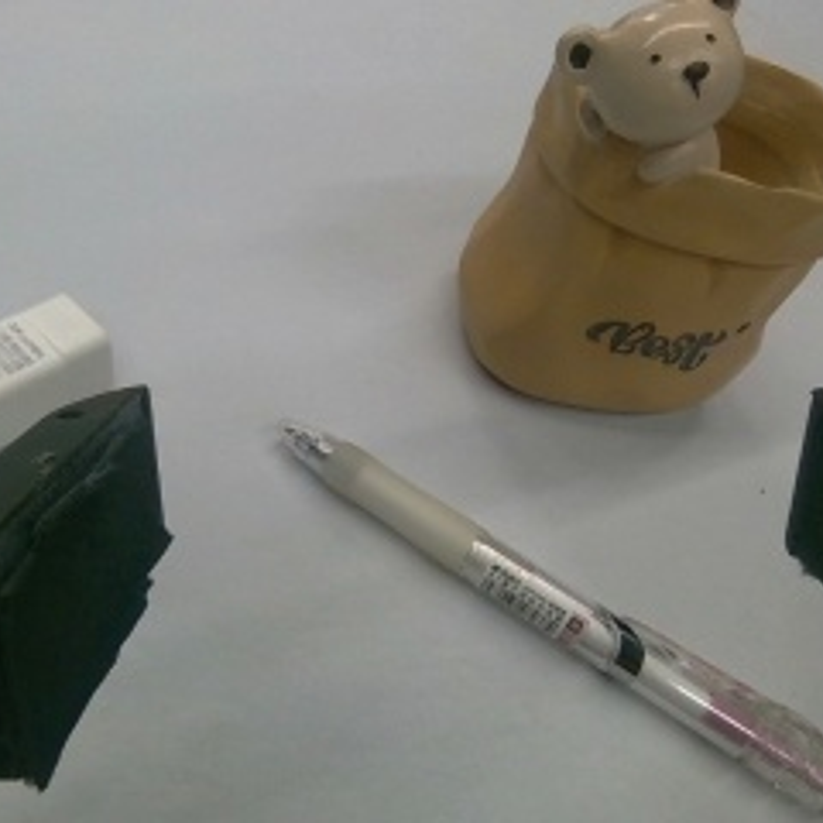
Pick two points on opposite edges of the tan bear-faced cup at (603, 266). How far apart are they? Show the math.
Real size ≈ 10.4 cm
Opposite edges: (513, 385), (759, 64)
Size in the image = √((759 − 513)² + (385 − 64)²) = 404 px
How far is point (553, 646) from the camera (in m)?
0.16
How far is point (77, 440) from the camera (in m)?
0.08
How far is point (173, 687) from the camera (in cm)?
14.2
